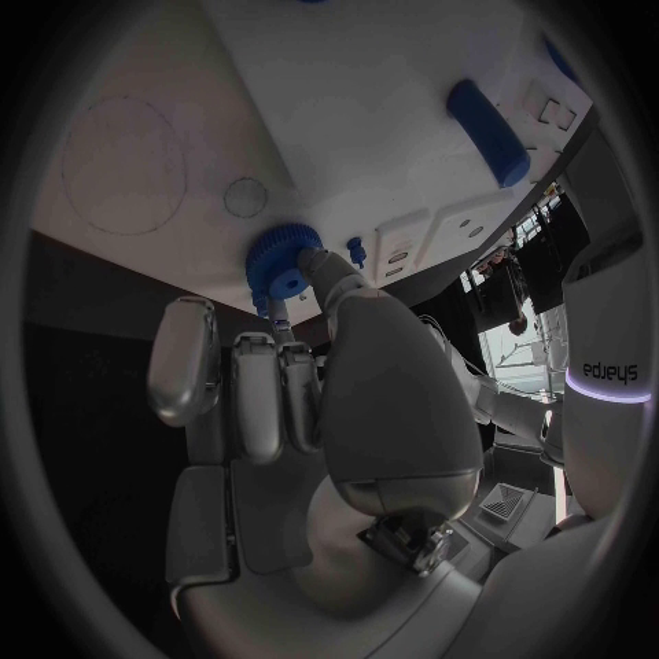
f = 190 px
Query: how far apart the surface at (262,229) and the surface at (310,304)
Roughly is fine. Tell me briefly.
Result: Taking depth into account, the surface at (262,229) and the surface at (310,304) are 7 inches apart.
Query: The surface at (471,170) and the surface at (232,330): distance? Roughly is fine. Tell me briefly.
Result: The estimated distance from the surface at (232,330) to the surface at (471,170) is 13 inches.
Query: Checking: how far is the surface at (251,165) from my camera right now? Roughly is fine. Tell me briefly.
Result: Relative to the camera, the surface at (251,165) sits at a depth of 3 inches.
